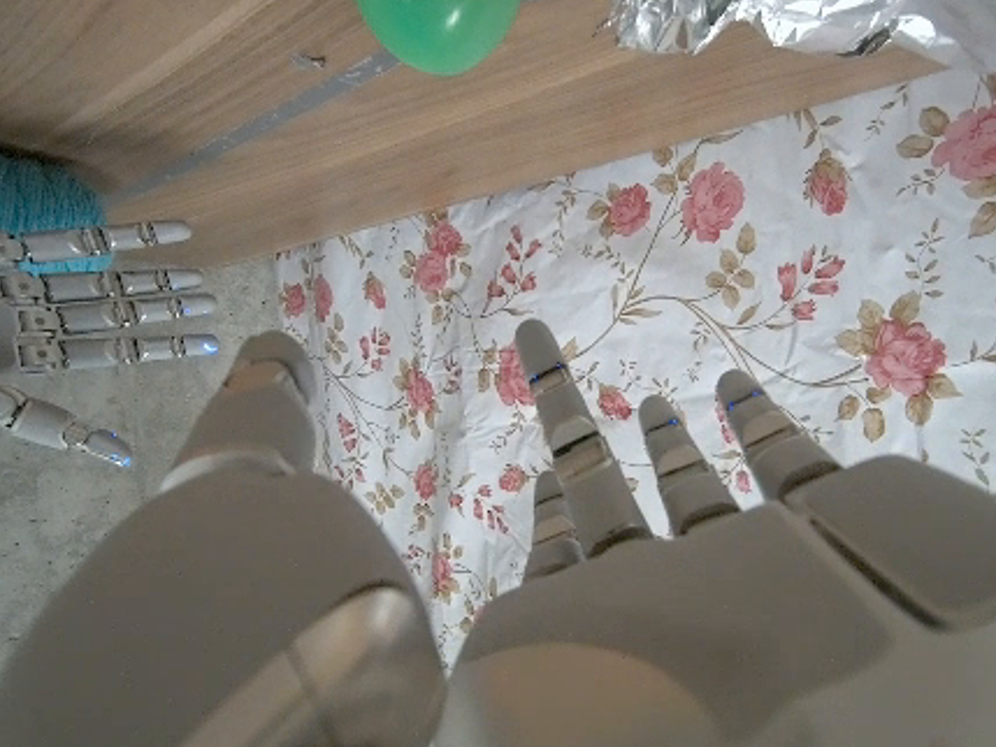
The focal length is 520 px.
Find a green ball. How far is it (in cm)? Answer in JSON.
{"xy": [442, 22], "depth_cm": 19.6}
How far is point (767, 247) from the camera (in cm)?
48.3
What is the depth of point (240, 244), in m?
0.74
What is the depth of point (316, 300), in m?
0.82
